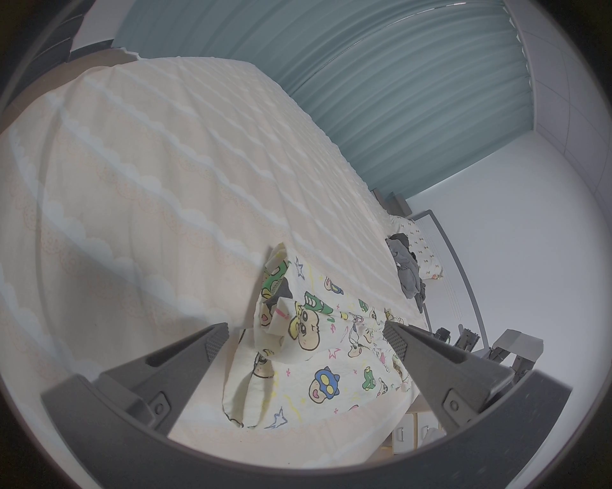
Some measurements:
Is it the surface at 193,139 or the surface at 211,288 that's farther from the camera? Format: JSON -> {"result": "surface at 193,139"}
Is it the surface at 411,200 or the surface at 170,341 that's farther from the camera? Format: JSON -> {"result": "surface at 411,200"}
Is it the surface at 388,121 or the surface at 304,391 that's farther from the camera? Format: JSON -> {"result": "surface at 388,121"}
